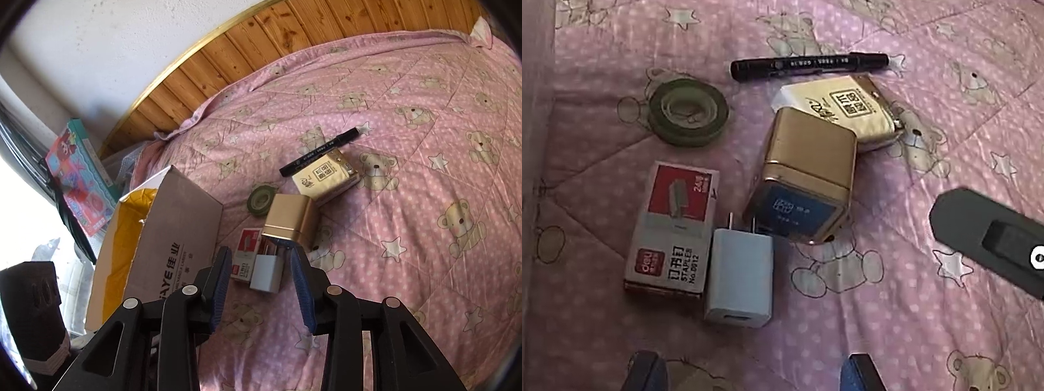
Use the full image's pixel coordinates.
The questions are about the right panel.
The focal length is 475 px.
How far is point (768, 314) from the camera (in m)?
0.219
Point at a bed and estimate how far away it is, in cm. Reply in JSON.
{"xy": [1023, 44], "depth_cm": 47.9}
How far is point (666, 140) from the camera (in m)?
0.269
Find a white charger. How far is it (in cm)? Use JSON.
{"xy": [739, 277], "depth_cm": 22.3}
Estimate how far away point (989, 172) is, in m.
0.338
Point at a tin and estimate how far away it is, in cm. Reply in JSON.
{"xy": [807, 171], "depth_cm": 23.0}
